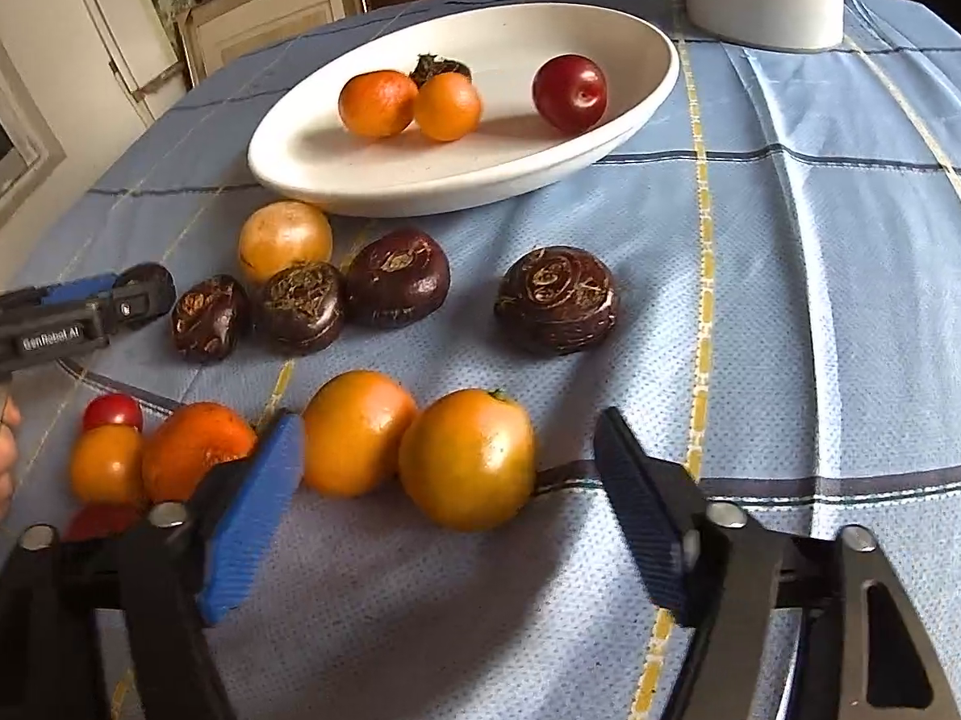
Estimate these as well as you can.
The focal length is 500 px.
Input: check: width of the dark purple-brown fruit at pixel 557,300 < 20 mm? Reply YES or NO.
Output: NO.
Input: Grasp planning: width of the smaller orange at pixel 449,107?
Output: About 37 mm.
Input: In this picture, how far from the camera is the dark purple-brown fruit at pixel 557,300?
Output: About 156 mm.
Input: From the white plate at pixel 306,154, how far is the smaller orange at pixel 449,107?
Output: About 103 mm.
